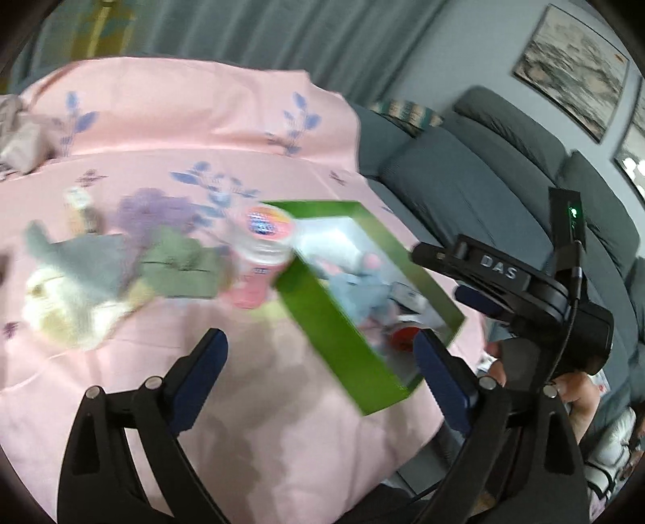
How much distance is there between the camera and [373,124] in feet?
2.677

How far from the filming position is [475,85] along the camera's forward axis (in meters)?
0.788

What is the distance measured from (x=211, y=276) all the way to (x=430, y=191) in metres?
0.736

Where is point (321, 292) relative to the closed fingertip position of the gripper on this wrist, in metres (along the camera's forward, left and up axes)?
(0.100, 0.001, 0.007)

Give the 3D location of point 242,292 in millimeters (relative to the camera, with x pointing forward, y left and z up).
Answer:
(242, 82, -30)

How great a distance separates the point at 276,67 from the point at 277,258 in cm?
100.1

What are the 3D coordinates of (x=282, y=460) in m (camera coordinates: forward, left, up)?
(0.164, 0.036, -0.173)

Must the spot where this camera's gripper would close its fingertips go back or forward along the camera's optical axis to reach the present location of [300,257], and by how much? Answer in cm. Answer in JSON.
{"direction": "forward", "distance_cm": 11.3}

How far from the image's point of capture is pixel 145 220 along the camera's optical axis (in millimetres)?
230

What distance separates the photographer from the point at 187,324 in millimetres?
217

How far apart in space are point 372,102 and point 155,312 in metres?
1.456

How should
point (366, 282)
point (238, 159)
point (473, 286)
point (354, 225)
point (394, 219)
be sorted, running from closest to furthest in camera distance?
point (473, 286)
point (366, 282)
point (354, 225)
point (238, 159)
point (394, 219)

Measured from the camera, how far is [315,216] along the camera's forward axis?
1.228 ft

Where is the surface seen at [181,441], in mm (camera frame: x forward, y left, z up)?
(138, 116, -146)

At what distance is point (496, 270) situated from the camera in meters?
0.112

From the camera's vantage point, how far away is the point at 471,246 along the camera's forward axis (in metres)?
0.126

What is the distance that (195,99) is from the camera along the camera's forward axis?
1.329ft

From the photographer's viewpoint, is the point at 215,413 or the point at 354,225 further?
the point at 354,225

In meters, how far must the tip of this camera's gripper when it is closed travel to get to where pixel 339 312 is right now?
0.089

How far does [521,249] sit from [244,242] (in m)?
0.818

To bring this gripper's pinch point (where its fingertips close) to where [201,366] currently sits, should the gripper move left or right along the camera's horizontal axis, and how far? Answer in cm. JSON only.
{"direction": "left", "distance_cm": 4.6}

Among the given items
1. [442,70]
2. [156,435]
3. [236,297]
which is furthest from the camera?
[442,70]

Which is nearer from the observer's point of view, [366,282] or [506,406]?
[506,406]

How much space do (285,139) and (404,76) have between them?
1108 mm

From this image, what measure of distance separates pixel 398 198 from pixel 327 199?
41.0 centimetres

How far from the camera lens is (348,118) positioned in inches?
26.51

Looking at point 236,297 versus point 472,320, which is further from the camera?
point 472,320
